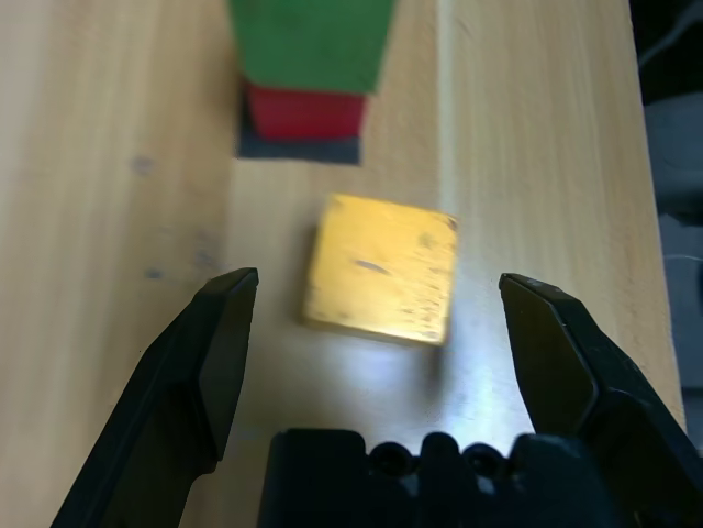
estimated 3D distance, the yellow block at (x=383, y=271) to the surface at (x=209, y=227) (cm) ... 7
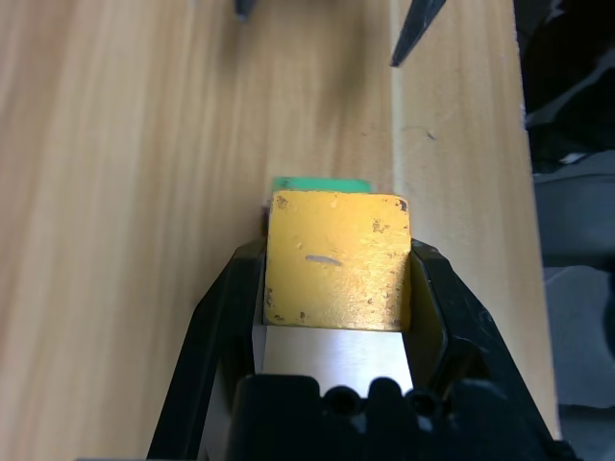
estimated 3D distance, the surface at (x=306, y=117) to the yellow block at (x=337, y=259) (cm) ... 16
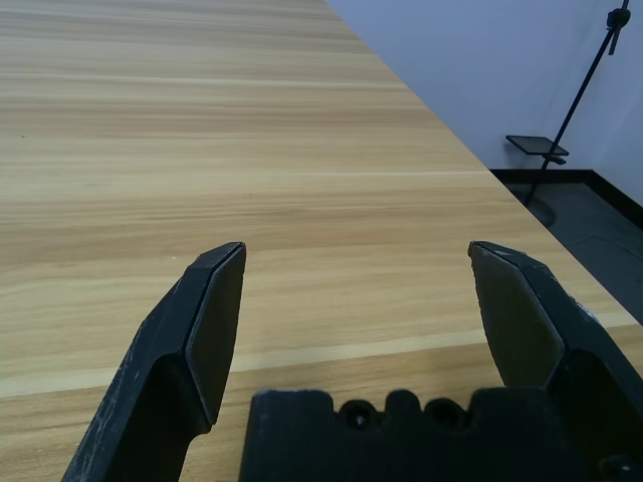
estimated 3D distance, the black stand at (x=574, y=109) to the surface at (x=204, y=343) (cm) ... 173
